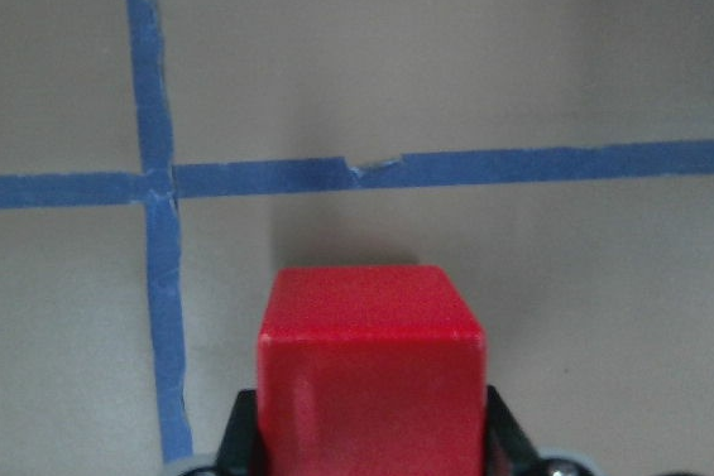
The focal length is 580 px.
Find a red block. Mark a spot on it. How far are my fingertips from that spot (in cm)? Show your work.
Where the fingertips would meet: pixel (365, 422), depth ≈ 16.0 cm
Red block: pixel (373, 355), depth ≈ 12.6 cm
Ahead = object depth − fingertip depth = 12.6 − 16.0 = -3.4 cm
Right of the fingertips ≈ -0.1 cm
Down from the fingertips ≈ -2.7 cm
Total distance = √(ahead² + right² + down²) = √((-3.4)² + (-0.1)² + (-2.7)²) = 4.3 cm
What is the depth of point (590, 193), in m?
0.171
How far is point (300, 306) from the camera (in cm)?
14.0
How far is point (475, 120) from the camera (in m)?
0.167
